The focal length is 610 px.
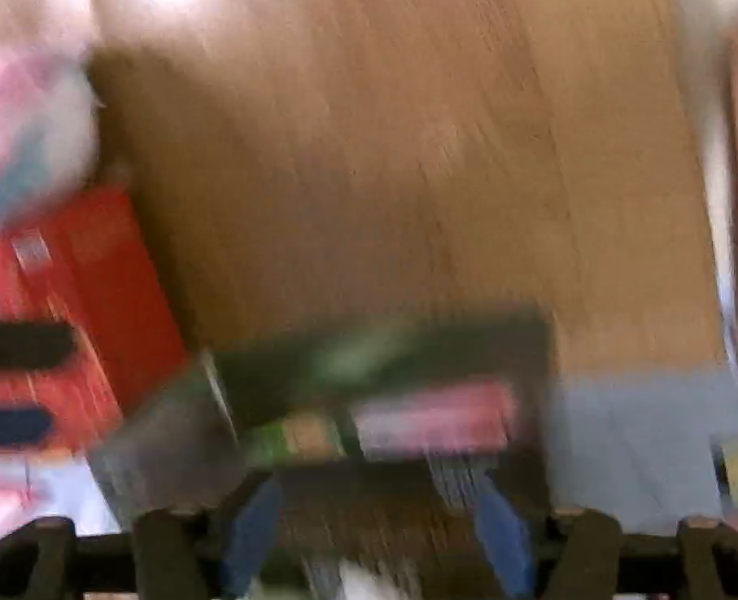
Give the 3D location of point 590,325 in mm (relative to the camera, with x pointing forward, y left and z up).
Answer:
(395, -151, -16)

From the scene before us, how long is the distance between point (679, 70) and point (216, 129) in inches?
12.62

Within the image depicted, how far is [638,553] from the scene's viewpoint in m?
0.08

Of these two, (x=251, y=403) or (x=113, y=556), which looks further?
(x=251, y=403)

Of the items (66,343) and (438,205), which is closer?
(66,343)

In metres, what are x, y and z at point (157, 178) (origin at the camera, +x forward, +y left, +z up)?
(0.464, 0.170, 0.099)

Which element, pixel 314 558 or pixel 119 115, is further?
pixel 119 115

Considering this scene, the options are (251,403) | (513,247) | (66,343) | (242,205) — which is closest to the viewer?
(66,343)

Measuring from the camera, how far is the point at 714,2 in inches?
11.68

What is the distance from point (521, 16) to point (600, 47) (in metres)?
0.05

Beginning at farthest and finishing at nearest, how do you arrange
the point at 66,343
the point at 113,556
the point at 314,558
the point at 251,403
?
the point at 251,403 > the point at 314,558 > the point at 66,343 > the point at 113,556

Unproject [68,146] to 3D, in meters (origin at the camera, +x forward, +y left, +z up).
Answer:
(0.390, 0.215, 0.113)

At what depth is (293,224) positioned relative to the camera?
1.435ft

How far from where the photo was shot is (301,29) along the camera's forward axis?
37.9 cm

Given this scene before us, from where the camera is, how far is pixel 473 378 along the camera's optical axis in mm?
312

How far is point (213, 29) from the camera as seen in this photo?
1.317 ft

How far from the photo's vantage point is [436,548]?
203 mm

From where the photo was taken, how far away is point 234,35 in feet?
1.30

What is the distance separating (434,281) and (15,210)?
30.3 centimetres

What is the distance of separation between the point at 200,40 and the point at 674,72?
1.064ft

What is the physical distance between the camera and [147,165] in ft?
1.52

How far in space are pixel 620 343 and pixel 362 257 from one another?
0.623 ft

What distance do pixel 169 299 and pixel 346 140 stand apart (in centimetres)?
20.9
